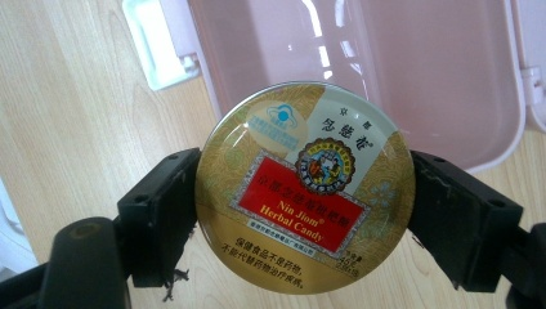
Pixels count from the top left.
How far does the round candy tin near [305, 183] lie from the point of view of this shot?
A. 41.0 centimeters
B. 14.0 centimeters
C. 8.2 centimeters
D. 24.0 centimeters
C
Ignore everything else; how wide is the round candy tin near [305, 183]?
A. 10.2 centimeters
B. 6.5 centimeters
B
